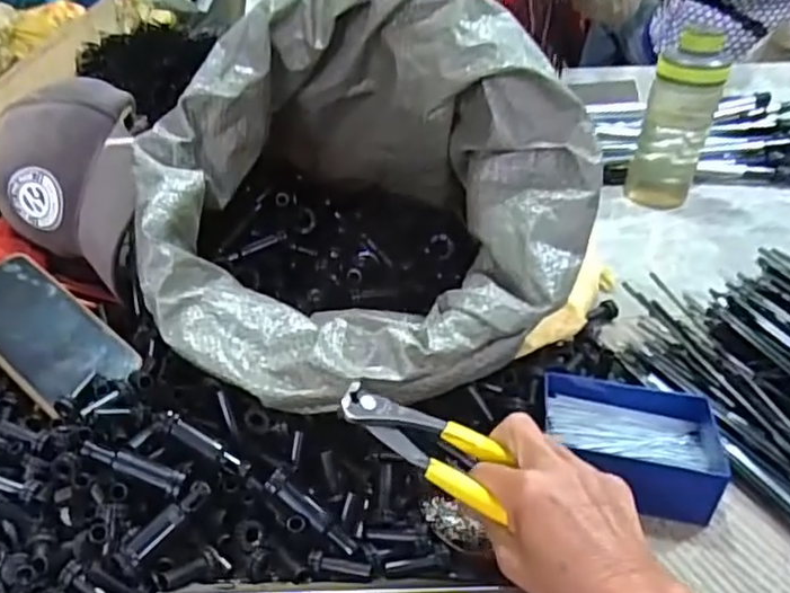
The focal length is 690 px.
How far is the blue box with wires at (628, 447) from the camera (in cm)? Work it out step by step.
Edge pixels: (545, 429), (728, 459)
Actual size ≈ 12.7 cm
Size in the image = sqrt((728 - 545)^2 + (459 - 429)^2) = 185 px
Distance from the camera = focal length * actual size / size in the image = 690 * 12.7 / 185 = 47.4 cm
